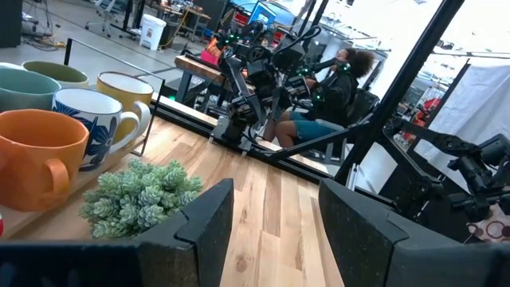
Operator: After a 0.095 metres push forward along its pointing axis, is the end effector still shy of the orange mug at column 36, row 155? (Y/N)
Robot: Y.
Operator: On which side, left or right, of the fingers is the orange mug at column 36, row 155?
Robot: From what I can see, left.
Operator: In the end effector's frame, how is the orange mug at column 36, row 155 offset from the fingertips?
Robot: Move 0.240 metres left, 0.045 metres down and 0.148 metres forward.
